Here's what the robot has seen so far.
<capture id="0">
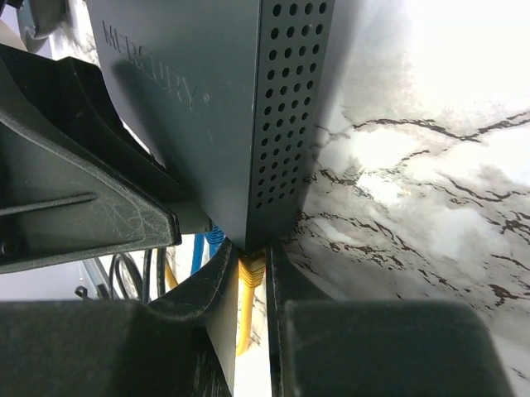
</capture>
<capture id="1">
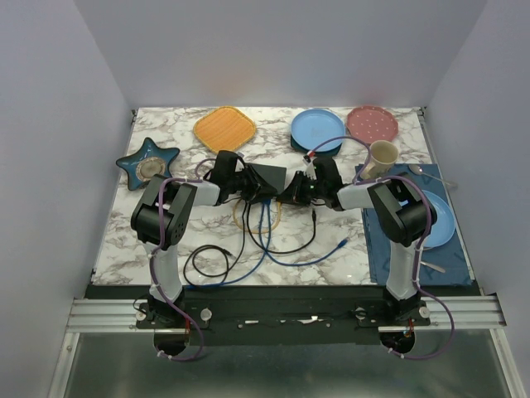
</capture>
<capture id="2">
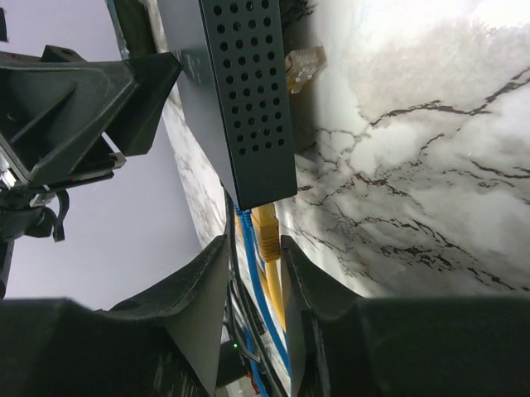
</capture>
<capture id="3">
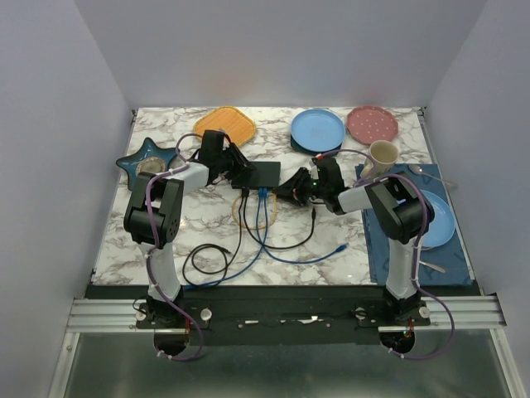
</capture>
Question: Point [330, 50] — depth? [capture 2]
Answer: 110 mm.

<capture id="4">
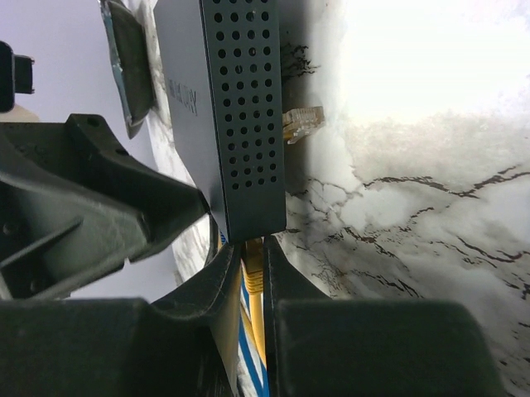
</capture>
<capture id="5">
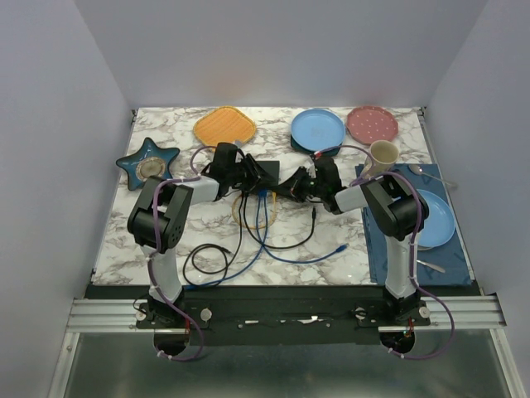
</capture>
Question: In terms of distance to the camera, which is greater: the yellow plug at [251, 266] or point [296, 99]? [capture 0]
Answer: The yellow plug at [251, 266].

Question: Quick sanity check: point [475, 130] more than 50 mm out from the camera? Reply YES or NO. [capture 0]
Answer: YES.

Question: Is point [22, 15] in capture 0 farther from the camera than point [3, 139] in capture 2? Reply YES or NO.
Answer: YES.

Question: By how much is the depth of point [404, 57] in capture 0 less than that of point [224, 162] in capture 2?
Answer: 35 mm.

